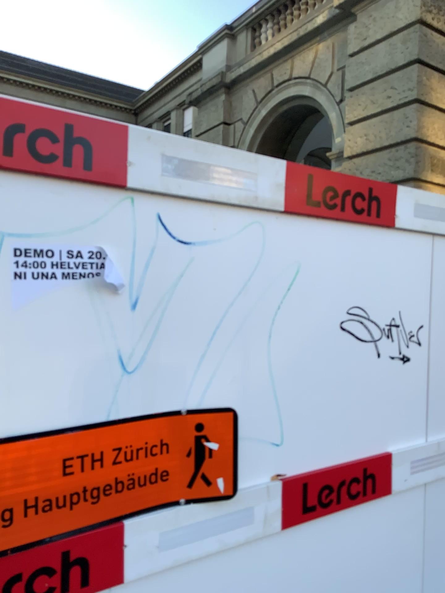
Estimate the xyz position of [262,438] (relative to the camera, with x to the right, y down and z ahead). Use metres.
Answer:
(0.12, 0.44, 1.44)

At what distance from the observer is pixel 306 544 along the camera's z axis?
1.54 meters

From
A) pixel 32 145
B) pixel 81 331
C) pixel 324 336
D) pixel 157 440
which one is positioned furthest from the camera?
pixel 324 336

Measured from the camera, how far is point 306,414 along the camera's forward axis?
1.55 metres

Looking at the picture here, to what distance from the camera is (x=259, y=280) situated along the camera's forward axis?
1.43 m

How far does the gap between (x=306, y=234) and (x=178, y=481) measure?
0.83 m

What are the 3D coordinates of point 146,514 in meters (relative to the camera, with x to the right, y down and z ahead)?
(-0.19, 0.57, 1.22)

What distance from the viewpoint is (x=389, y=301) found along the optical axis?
1770 mm

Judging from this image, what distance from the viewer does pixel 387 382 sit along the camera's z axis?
1769mm

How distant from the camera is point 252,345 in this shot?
55.8 inches

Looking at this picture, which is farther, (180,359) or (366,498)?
(366,498)

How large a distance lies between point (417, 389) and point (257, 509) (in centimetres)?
84

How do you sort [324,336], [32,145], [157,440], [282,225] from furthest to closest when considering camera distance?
1. [324,336]
2. [282,225]
3. [157,440]
4. [32,145]

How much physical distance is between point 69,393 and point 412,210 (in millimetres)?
1353

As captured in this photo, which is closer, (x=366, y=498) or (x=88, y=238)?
(x=88, y=238)

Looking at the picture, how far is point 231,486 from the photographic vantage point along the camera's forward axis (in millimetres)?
1353

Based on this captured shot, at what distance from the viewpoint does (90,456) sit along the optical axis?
114cm

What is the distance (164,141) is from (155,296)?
16.2 inches

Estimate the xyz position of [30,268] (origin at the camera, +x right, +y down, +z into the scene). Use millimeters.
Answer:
(-424, -47, 1073)

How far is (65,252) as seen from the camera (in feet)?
3.67

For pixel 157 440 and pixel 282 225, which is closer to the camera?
pixel 157 440

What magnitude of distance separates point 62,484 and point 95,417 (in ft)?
0.53

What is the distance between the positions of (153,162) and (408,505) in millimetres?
1566
